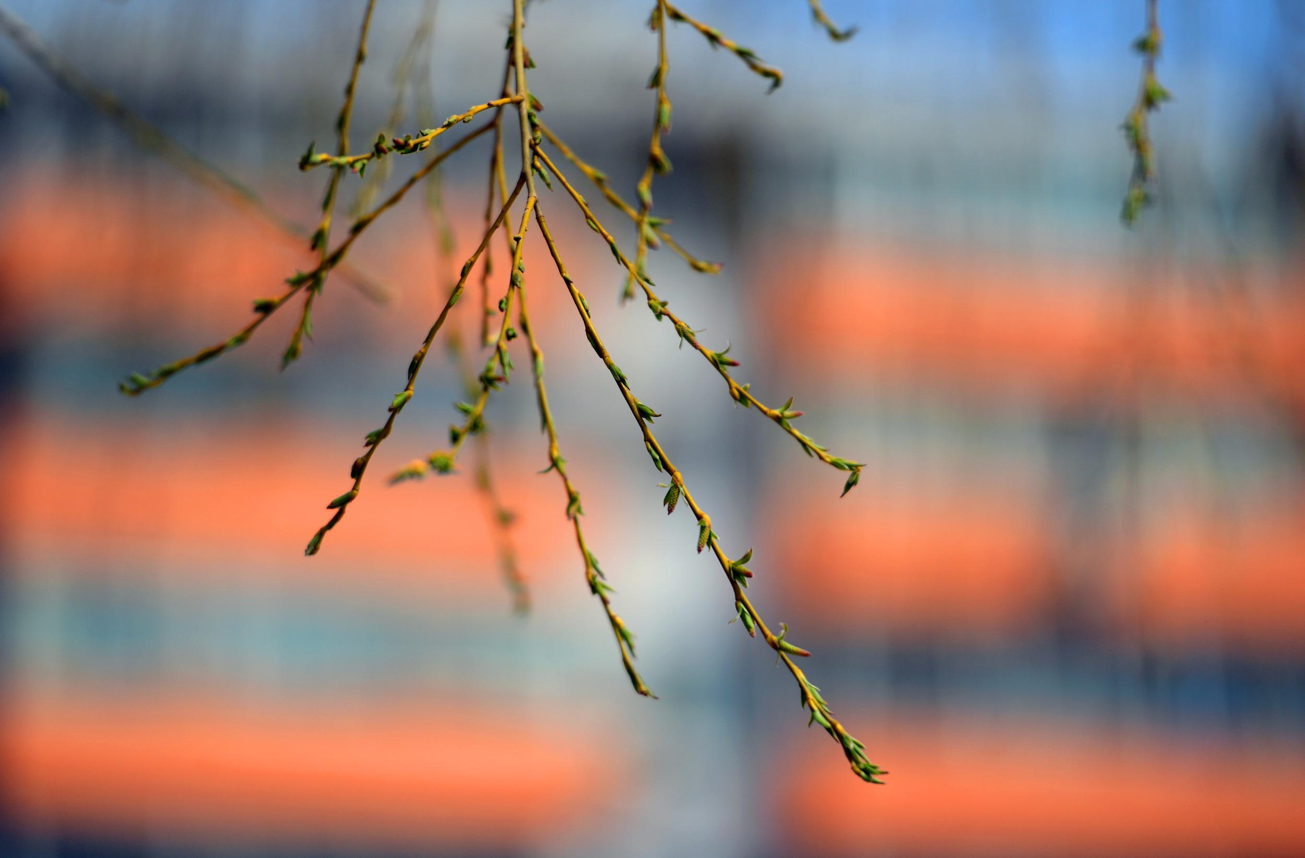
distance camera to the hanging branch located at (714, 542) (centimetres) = 37.3
